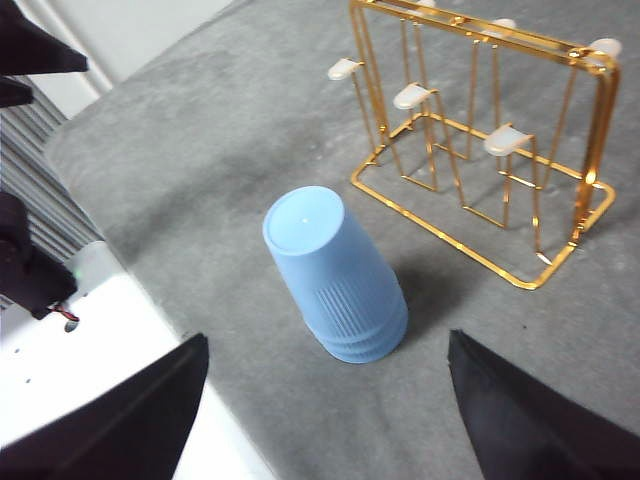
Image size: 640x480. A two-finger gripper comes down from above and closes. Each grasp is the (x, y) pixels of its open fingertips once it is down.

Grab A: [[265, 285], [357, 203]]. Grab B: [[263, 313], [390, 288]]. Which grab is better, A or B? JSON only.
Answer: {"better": "A", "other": "misses"}

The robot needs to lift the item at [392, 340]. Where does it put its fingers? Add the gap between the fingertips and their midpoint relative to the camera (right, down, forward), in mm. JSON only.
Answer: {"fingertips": [[270, 284], [378, 224]], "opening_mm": 85, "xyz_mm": [-2, 11, 308]}

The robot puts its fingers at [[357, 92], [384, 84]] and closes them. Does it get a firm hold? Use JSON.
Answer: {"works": true}

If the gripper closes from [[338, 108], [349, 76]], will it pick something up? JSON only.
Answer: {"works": false, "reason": "misses"}

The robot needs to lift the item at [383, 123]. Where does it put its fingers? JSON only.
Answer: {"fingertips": [[355, 109], [380, 69]]}

